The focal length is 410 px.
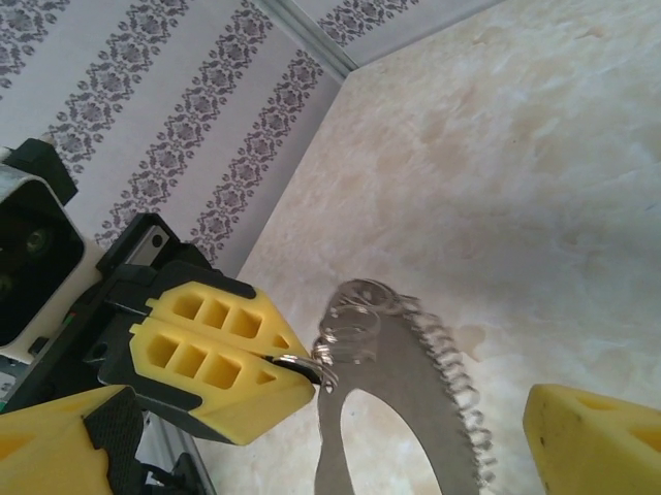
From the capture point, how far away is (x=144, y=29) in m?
0.678

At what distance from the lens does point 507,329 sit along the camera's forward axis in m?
0.299

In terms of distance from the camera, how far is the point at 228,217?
78.6 centimetres

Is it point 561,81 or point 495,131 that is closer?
point 561,81

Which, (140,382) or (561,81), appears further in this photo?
(561,81)

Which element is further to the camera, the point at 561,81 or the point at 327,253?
the point at 327,253

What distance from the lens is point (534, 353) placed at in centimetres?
27.6

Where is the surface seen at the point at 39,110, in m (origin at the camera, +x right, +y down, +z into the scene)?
(-0.449, -0.218, 0.620)

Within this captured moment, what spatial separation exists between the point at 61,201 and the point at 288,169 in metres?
0.714

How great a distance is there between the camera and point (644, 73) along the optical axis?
0.314 meters

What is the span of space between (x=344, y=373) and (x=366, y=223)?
1.219 ft

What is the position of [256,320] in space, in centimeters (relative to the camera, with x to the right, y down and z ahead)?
(-2.8, 2.6, 15.3)

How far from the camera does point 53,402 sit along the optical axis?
0.265 ft

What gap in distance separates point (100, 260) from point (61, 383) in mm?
54

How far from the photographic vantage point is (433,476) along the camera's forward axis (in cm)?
28.7

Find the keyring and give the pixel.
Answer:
(413,423)

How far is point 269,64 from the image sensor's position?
2.603 feet

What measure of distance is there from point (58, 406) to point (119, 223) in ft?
2.270
